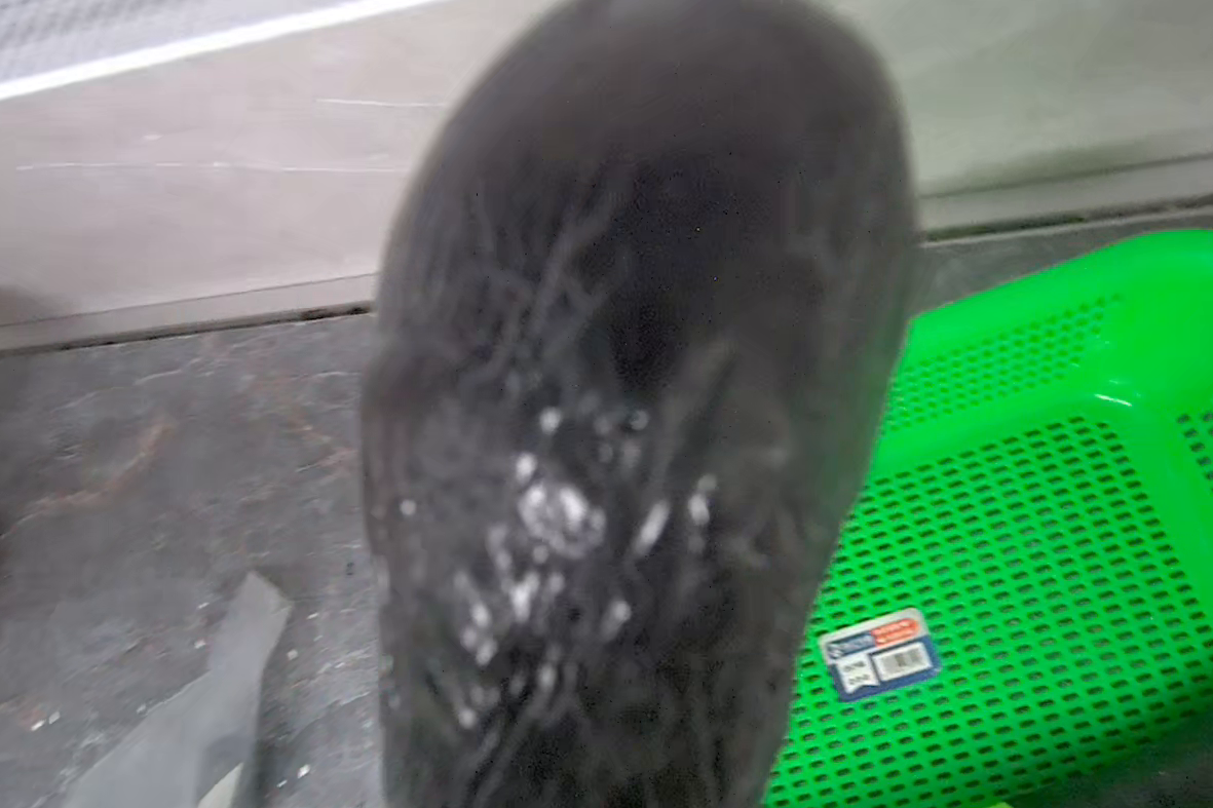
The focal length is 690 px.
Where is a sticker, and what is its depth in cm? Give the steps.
Pixel: (878, 657)
Opposite edges: (830, 671), (931, 640)
Apparent span = √((931 − 830)² + (671 − 640)²) = 106 px
Actual span ≈ 5.5 cm
Distance = focal length × actual span ÷ apparent span = 690 × 5.5 ÷ 106 = 35.8 cm
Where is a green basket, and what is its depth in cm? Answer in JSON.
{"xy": [1173, 508], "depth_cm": 35.8}
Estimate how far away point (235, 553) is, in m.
0.48
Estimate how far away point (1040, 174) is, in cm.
41.1
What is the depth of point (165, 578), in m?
0.49
